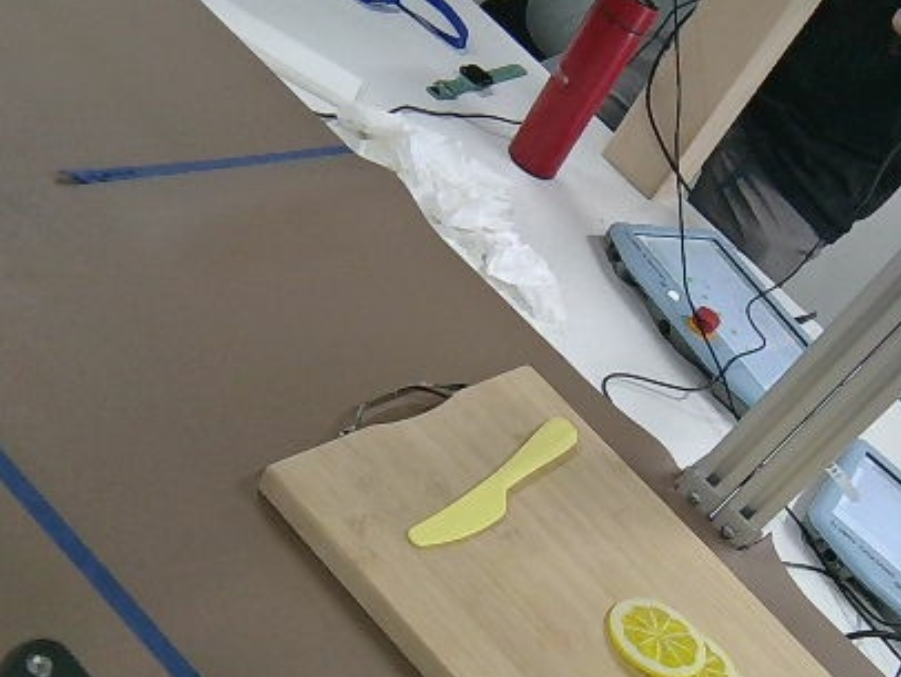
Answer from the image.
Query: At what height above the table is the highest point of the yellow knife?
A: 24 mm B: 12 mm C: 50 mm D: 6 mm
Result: A
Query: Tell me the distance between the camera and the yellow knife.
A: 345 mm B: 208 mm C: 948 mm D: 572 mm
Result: D
